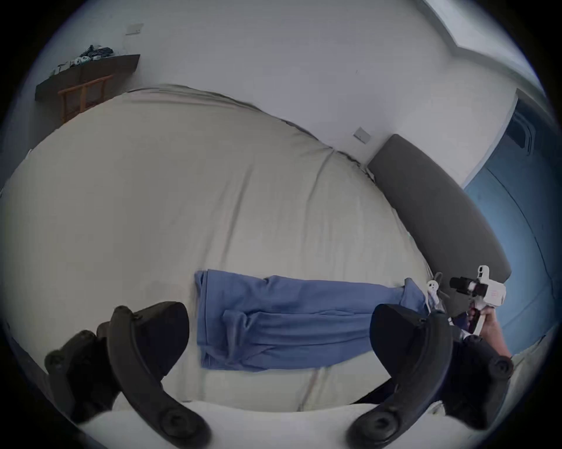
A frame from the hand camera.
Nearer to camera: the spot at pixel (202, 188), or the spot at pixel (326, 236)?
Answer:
Of the spot at pixel (326, 236) and the spot at pixel (202, 188), the one nearer the lens is the spot at pixel (202, 188).
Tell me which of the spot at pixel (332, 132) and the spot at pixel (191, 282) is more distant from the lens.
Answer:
Comparing the spot at pixel (332, 132) with the spot at pixel (191, 282), the object at greater depth is the spot at pixel (332, 132).
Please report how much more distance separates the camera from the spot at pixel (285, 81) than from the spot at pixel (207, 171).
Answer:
The range offset of the spot at pixel (285, 81) beyond the spot at pixel (207, 171) is 53.8 cm.
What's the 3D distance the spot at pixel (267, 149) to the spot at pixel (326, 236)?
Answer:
Between the spot at pixel (267, 149) and the spot at pixel (326, 236), the distance is 40.0 cm.
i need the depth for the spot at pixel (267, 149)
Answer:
The photo places the spot at pixel (267, 149) at a depth of 59.2 cm.
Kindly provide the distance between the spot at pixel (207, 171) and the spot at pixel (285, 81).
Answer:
Going straight from the spot at pixel (207, 171) to the spot at pixel (285, 81) covers 106.2 cm.
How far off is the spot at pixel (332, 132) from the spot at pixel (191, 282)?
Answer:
The spot at pixel (191, 282) and the spot at pixel (332, 132) are 145.3 cm apart.
